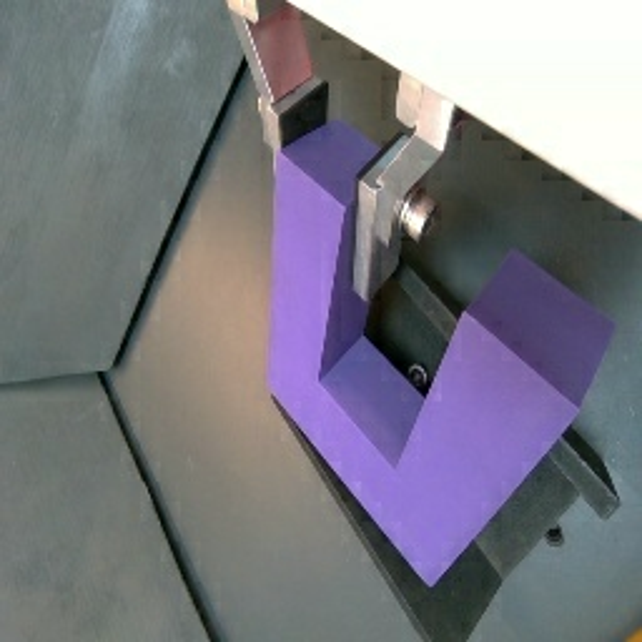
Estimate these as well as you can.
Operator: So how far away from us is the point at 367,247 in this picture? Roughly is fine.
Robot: 12 centimetres.
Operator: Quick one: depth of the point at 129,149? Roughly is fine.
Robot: 28 centimetres.
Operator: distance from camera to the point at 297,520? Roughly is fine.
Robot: 24 centimetres.
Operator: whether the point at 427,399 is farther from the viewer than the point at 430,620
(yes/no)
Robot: No.
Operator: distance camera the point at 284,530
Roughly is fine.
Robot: 24 centimetres.
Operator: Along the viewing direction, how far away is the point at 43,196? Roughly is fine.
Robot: 29 centimetres.
